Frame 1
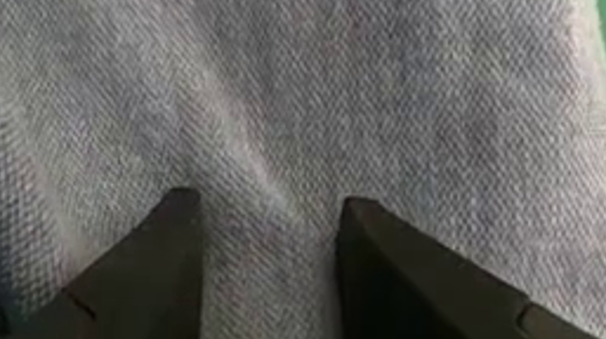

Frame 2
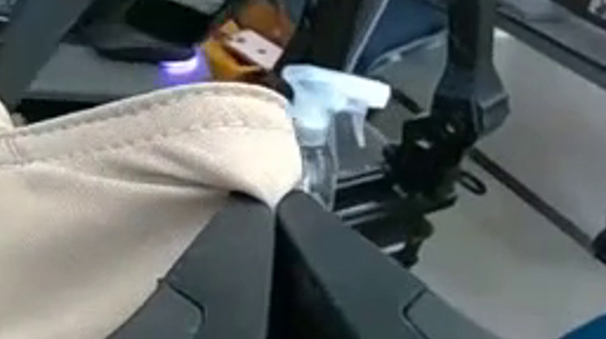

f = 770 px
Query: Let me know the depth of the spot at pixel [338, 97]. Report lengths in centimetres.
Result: 59.9 cm
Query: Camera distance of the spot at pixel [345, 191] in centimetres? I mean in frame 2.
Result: 89.1 cm
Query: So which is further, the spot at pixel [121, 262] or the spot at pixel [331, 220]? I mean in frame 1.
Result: The spot at pixel [331, 220]
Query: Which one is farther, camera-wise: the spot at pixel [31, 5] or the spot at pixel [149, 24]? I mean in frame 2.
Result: The spot at pixel [149, 24]
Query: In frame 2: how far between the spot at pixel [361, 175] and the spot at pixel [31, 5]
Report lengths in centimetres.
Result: 74.7 cm
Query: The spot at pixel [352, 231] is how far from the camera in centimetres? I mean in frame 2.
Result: 9.4 cm
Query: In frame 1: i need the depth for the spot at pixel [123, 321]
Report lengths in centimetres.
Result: 6.8 cm
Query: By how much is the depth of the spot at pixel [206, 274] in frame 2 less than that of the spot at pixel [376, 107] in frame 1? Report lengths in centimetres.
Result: 4.5 cm
